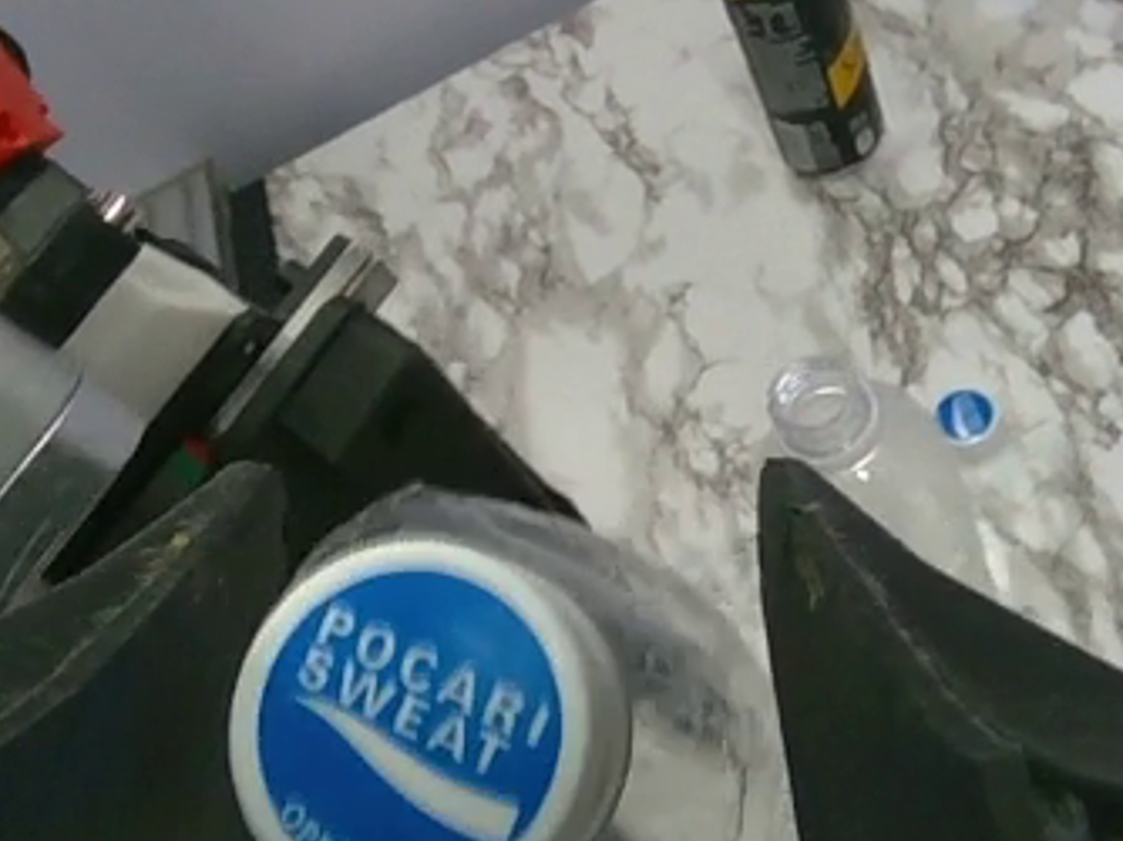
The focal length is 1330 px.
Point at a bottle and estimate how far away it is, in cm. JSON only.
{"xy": [509, 738], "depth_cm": 10.0}
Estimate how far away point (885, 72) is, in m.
0.714
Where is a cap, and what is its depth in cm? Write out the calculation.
Position in the image: (435, 711)
Opposite edges: (230, 731), (630, 731)
Size in the image = 630 - 230 = 400 px
Physical size ≈ 3.2 cm
Depth = focal length · physical size / size in the image = 1330 · 3.2 / 400 = 10.6 cm
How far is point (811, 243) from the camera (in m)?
0.668
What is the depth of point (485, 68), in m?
0.847
